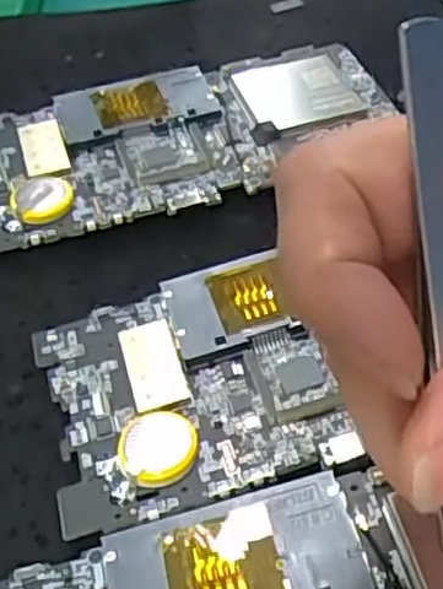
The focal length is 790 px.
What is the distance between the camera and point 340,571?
172 mm

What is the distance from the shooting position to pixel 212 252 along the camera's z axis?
0.26m

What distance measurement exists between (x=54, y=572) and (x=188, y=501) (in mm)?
35

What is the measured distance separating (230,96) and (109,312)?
0.351 feet

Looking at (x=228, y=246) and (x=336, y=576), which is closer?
(x=336, y=576)

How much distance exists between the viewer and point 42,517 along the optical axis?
20.4 centimetres

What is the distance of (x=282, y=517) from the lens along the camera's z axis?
0.18 metres

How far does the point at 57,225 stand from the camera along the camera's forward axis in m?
0.26

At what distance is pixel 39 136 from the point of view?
0.932 ft

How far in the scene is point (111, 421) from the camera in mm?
211

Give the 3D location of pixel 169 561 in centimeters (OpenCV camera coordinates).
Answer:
(-1.2, 6.1, 18.1)

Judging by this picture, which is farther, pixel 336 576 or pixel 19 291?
pixel 19 291

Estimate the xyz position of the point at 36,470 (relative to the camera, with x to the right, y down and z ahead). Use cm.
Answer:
(-4.9, 4.7, 21.3)

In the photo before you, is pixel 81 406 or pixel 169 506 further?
pixel 81 406

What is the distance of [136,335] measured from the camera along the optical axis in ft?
0.75

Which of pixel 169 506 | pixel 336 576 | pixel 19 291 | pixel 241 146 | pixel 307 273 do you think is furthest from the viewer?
pixel 241 146

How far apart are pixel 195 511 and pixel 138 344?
0.182 feet

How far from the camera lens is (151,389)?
21.3 centimetres

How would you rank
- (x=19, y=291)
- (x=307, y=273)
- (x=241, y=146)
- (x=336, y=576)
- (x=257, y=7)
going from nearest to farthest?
(x=307, y=273) < (x=336, y=576) < (x=19, y=291) < (x=241, y=146) < (x=257, y=7)

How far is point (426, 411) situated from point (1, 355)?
0.474 feet

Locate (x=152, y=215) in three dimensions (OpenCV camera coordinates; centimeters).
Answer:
(-2.2, -2.6, 26.3)

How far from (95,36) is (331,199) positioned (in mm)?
249

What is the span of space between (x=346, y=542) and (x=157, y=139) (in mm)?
164
